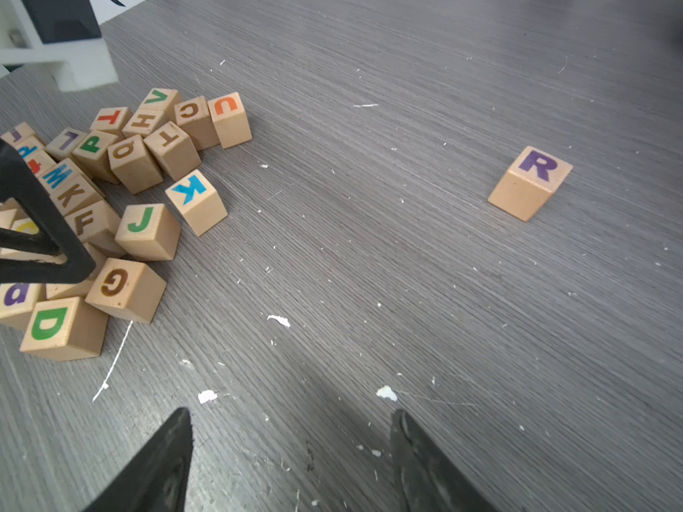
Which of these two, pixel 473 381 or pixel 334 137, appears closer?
pixel 473 381

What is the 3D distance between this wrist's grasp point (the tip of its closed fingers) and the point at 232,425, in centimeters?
8.7

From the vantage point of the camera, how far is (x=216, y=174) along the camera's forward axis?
0.24 m

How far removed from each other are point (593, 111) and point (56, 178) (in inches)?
17.65

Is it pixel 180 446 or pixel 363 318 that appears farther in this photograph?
pixel 363 318

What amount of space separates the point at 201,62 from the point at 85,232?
10.18 inches

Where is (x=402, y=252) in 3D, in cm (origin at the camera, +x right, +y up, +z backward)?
(4.1, 0.2, -20.9)

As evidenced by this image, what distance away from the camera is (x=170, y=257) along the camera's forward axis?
19.8 cm

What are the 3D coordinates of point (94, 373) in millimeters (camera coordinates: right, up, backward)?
(-161, -72, -165)

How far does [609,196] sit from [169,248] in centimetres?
31.6

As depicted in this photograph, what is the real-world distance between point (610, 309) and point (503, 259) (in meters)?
0.06

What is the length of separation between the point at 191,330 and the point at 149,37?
419 millimetres

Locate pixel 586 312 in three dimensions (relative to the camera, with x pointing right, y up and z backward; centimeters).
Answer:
(14.1, -3.1, -19.1)

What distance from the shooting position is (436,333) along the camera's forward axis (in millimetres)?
182

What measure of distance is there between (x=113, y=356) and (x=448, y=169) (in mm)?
277

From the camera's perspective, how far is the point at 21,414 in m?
0.15

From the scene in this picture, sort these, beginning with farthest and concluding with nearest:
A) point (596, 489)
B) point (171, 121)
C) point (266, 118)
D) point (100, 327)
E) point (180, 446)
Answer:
point (266, 118) → point (171, 121) → point (100, 327) → point (596, 489) → point (180, 446)

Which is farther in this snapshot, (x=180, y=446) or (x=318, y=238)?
(x=318, y=238)

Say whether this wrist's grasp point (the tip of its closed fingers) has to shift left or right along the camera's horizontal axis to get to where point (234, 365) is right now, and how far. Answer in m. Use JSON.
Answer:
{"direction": "left", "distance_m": 0.054}

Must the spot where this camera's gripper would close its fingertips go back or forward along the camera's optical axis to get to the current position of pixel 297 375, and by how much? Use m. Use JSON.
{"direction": "forward", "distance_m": 0.074}

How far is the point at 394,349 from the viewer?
0.581 feet

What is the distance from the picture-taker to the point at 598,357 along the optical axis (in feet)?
0.59

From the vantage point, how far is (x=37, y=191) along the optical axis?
0.11m

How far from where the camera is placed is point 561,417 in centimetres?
16.4

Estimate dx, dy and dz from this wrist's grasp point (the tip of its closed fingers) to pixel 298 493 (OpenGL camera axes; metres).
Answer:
(-0.009, -0.061, -0.048)

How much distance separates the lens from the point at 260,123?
0.905ft

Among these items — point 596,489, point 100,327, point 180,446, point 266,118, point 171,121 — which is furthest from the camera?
point 266,118
